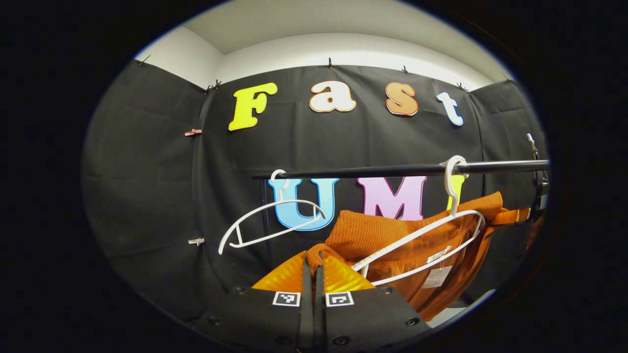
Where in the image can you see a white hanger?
[417,245]

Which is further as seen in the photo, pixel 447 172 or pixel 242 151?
pixel 242 151

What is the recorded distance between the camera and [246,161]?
0.749 m

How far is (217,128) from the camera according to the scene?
0.752m

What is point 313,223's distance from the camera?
733 millimetres

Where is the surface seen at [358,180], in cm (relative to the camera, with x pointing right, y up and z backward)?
(20.5, -0.4, -69.1)

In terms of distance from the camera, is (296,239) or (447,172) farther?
(296,239)

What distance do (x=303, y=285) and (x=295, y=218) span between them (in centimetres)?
67.9

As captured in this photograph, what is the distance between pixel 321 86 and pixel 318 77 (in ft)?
0.285

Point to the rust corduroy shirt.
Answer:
[392, 240]

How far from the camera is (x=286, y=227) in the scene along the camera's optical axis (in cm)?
74.2

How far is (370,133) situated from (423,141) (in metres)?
0.303

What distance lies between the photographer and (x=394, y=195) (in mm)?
663

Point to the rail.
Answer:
[392, 171]

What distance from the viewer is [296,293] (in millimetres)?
63

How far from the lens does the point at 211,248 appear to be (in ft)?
2.419

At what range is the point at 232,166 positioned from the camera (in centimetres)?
75.4

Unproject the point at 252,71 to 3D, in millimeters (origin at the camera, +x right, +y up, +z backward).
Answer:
(-410, 828, -753)

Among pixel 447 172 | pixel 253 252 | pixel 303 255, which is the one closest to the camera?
pixel 303 255

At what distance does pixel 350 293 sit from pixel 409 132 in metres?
0.835
